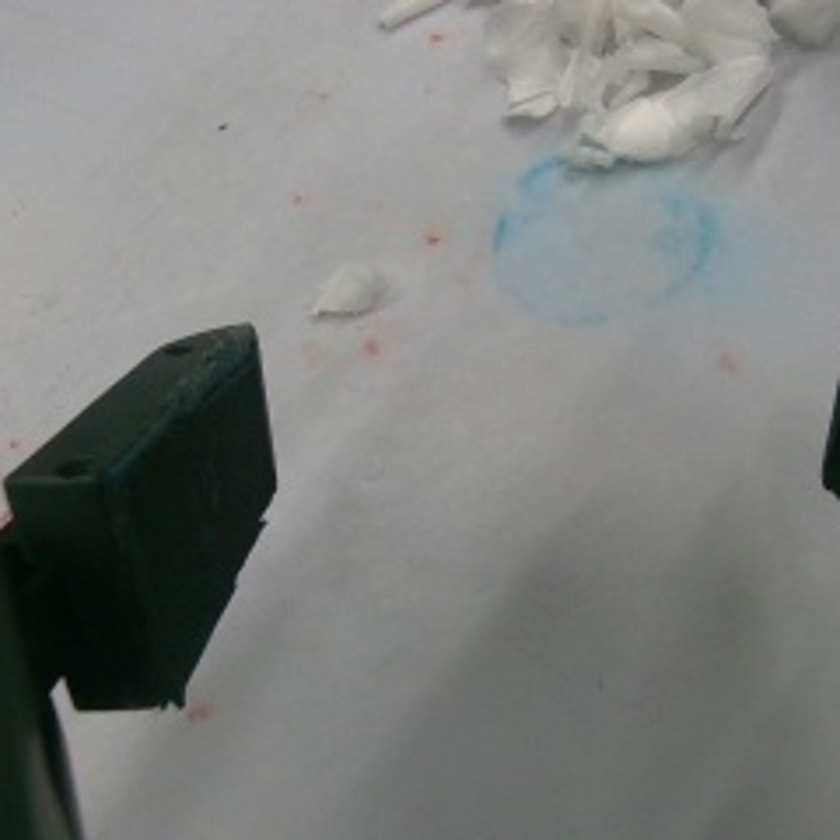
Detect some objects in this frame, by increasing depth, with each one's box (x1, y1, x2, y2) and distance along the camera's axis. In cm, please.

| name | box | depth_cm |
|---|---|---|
| white paper scrap | [567, 56, 770, 168] | 16.6 |
| white paper scrap | [312, 262, 388, 318] | 16.6 |
| white paper scrap | [486, 4, 570, 119] | 18.7 |

